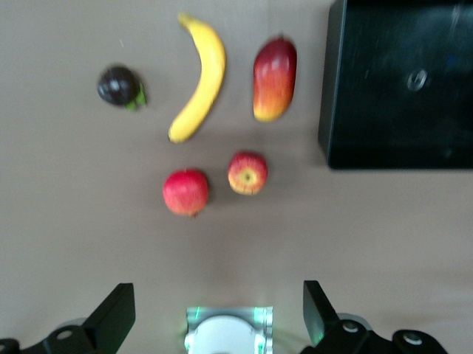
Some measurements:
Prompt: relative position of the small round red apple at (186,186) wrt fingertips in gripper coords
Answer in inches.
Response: left by 3.0 inches / up by 1.0 inches / forward by 12.0 inches

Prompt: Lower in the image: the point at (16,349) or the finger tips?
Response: the point at (16,349)

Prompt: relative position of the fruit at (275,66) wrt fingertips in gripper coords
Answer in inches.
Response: right by 2.4 inches / up by 7.9 inches / forward by 9.9 inches

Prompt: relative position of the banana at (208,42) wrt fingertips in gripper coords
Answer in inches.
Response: left by 1.4 inches / up by 9.5 inches / forward by 10.7 inches

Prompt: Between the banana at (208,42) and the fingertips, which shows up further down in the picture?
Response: the fingertips

